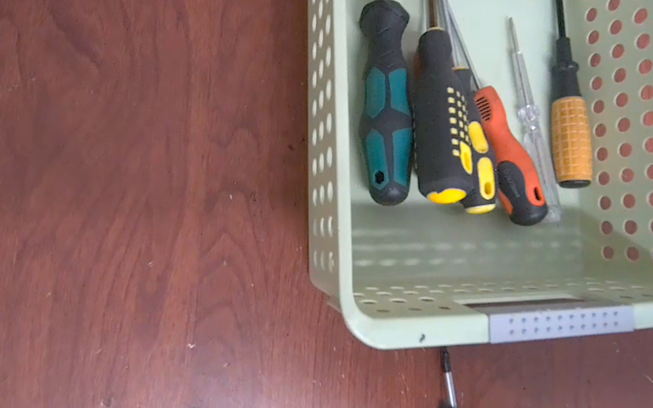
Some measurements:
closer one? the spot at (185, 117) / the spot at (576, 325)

spot at (576, 325)

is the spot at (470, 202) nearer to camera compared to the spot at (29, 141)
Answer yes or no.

No

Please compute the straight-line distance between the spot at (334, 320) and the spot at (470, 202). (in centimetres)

10.2

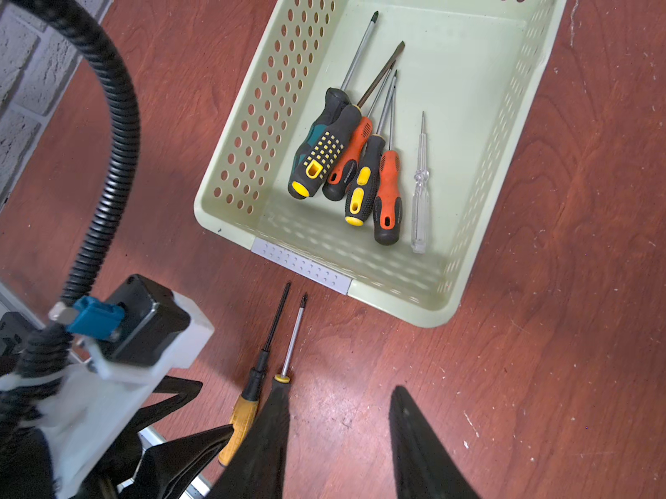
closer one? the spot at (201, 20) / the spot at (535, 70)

spot at (535, 70)

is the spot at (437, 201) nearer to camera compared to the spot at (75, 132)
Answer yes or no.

Yes

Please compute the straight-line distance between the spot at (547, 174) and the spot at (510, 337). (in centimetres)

13.4

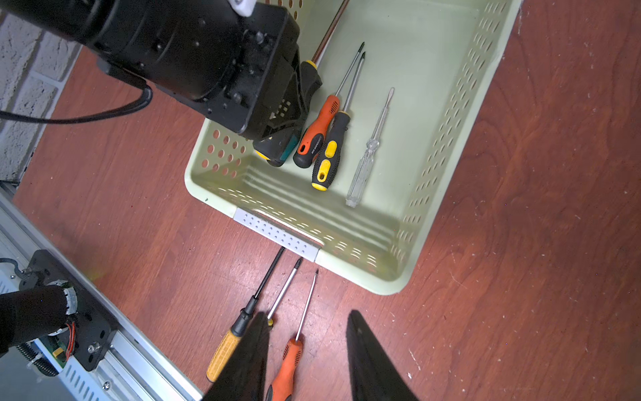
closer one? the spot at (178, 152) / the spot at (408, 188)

spot at (408, 188)

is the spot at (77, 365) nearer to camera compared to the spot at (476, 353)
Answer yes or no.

No

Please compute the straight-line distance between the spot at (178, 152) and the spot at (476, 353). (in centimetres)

41.4

